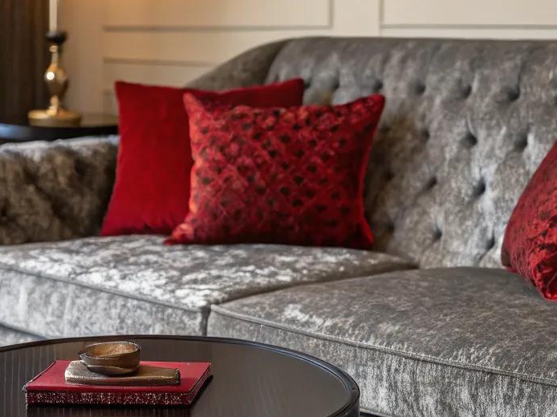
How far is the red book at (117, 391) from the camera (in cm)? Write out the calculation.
Edge pixels: (26, 384), (206, 386)
Physical size ≈ 23.0 cm
Size in pixels = sqrt((206 - 26)^2 + (386 - 384)^2) = 180 px
Focal length ≈ 1280 px
Depth = focal length * physical size / size in pixels = 1280 * 23.0 / 180 = 163.6 cm
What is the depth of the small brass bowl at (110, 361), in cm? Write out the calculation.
Edge pixels: (80, 358), (140, 358)
Physical size ≈ 7.9 cm
Size in pixels = 140 - 80 = 60 px
Depth = focal length * physical size / size in pixels = 1280 * 7.9 / 60 = 168.5 cm
